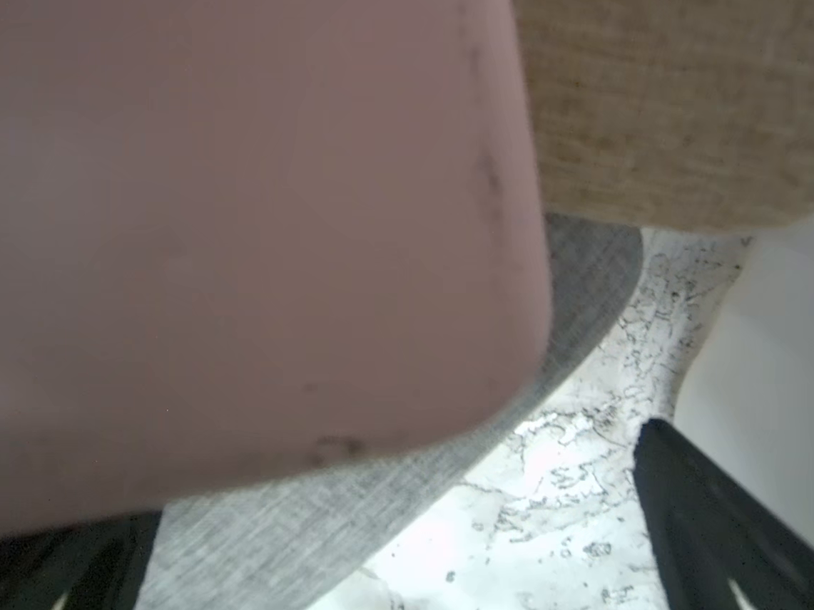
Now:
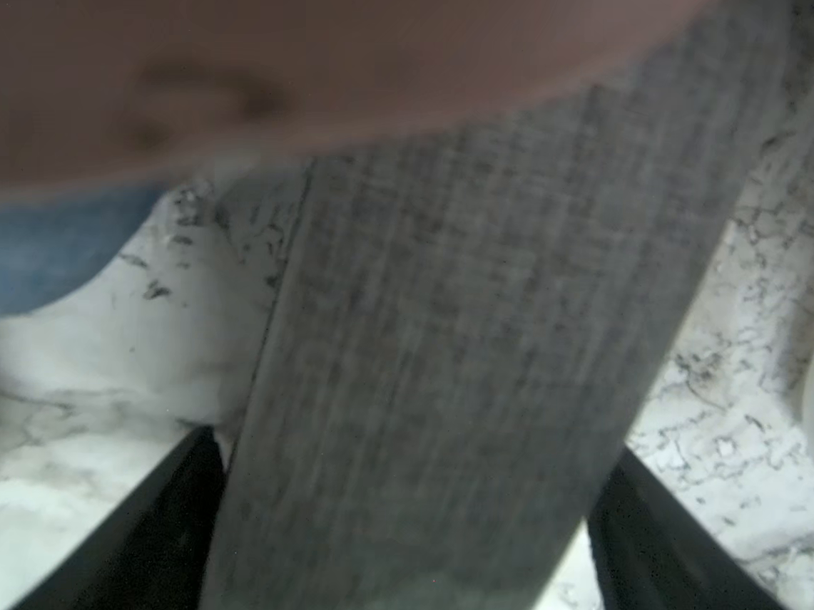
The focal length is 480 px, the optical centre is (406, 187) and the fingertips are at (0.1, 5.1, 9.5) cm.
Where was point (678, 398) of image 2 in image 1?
[589, 440]
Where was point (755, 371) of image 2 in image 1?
[642, 417]
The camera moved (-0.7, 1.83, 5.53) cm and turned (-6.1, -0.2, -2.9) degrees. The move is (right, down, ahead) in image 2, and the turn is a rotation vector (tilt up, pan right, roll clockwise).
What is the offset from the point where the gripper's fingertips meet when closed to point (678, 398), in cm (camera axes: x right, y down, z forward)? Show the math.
Match in image 1: (589, 440)
Lens distortion: small
With the camera's turn undone = (589, 440) rotated by (6.1, 0.2, 2.9) degrees = (571, 387)
Disparity in x = 571 - 678 = -107 px
Pixels from centre = 571 - 406 = 165 px
Depth = (focal length × move right - pixels from centre × move ahead) / disparity = (480 × (-0.7) - 165 × 5.53) / (-107) = (-336 - 912.45) / (-107) = -1248.45 / (-107) = 11.7 cm
Right of the camera ≈ 6.7 cm
Down from the camera ≈ 4.8 cm
Offset = (right, down, depth) - fingertips = (6.7, 4.8, 11.7) - (0.1, 5.1, 9.5) = (6.6, -0.3, 2.2) cm
Would the fingertips close on that exact spot? no
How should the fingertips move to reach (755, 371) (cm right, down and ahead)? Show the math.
Match in image 1: (642, 417)
Lens distortion: small
With the camera's turn undone = (642, 417) rotated by (6.1, 0.2, 2.9) degrees = (623, 368)
Disparity in x = 623 - 755 = -132 px
Pixels from centre = 623 - 406 = 217 px
Depth = (focal length × move right - pixels from centre × move ahead) / disparity = (480 × (-0.7) - 217 × 5.53) / (-132) = (-336 - 1200.01) / (-132) = -1536.01 / (-132) = 11.6 cm
Right of the camera ≈ 8.4 cm
Down from the camera ≈ 4.2 cm
Offset = (right, down, depth) - fingertips = (8.4, 4.2, 11.6) - (0.1, 5.1, 9.5) = (8.3, -0.9, 2.1) cm
Would the fingertips close on that exact spot? no
